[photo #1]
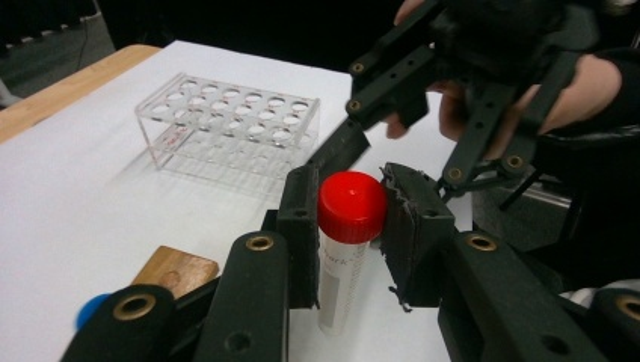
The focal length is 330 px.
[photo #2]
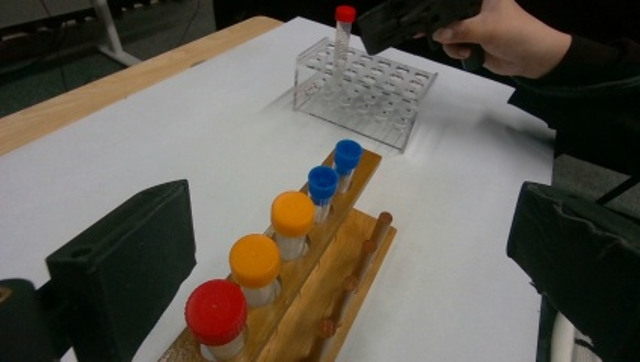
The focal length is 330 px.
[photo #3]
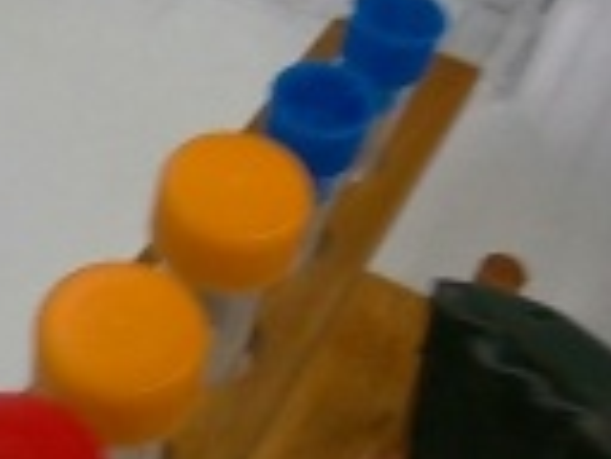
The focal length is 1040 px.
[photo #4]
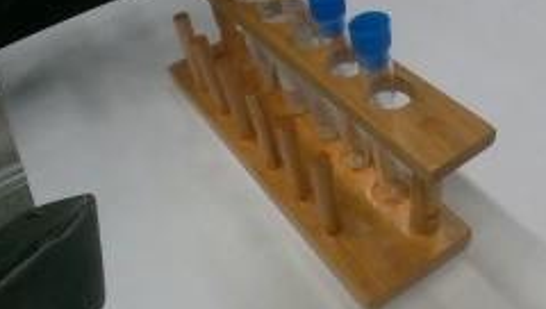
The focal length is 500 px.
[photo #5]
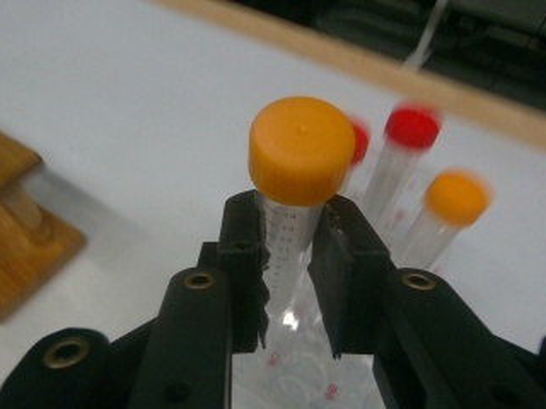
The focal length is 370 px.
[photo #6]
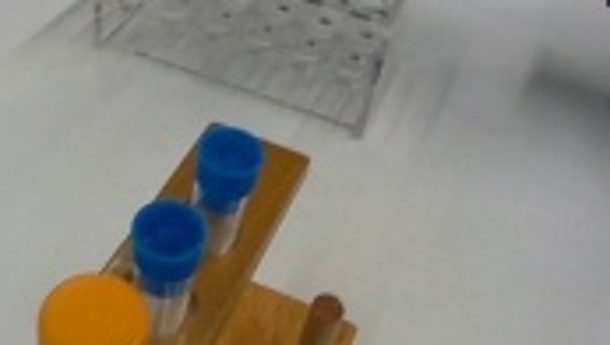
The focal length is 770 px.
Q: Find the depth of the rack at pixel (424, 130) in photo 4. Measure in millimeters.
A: 199 mm
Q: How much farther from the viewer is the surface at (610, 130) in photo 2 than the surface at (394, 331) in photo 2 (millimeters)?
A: 118 mm
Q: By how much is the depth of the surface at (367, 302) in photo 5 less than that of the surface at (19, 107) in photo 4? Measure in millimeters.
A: 328 mm
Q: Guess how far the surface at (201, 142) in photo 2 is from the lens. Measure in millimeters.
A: 370 mm
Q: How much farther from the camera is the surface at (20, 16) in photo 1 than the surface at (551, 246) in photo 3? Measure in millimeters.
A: 1476 mm
